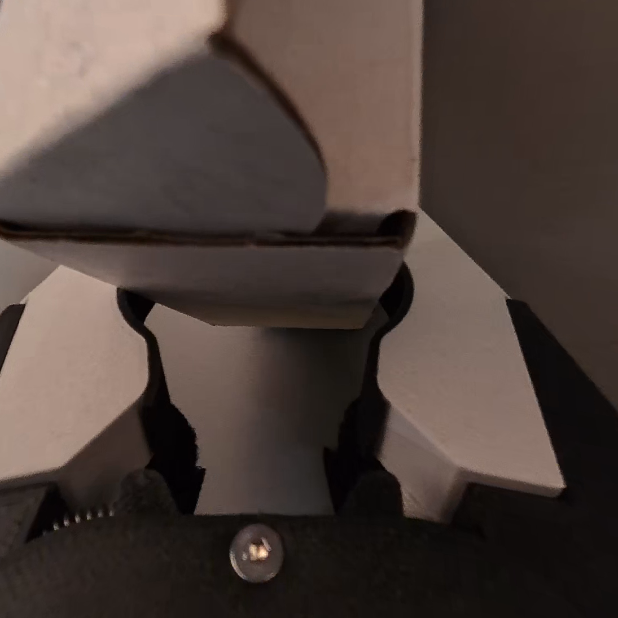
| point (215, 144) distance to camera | 4.1 cm |
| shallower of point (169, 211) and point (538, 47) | Point (169, 211) |
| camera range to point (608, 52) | 13.1 cm |
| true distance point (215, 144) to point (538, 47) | 14.4 cm |
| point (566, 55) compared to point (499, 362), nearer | Point (499, 362) |
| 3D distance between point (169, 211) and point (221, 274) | 2.0 cm |
